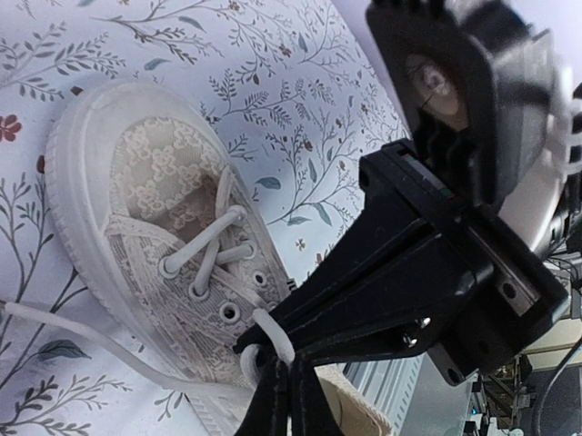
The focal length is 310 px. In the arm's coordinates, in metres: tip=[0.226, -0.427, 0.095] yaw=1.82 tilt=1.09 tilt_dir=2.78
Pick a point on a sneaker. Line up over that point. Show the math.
Sneaker: at (165, 236)
Going straight down, the gripper lands at: (169, 349)
Error right in the picture ≈ -0.029 m
Error up in the picture ≈ 0.048 m
Picture right, in the arm's axes = (cos(yaw), sin(yaw)) = (cos(1.82), sin(1.82)) = (-0.247, 0.969)
Picture up, in the arm's axes = (-sin(yaw), cos(yaw)) = (-0.969, -0.247)
Move = error right * picture right + error up * picture up = -0.029 * (-0.247, 0.969) + 0.048 * (-0.969, -0.247) = (-0.039, -0.040) m
Target = tip + move = (0.226, -0.427) + (-0.039, -0.040) = (0.187, -0.467) m
Length of the move = sqrt((-0.039)^2 + (-0.040)^2) = 0.056 m
Lined up before the move (within 0.02 m)? 0.056 >= 0.02, so no
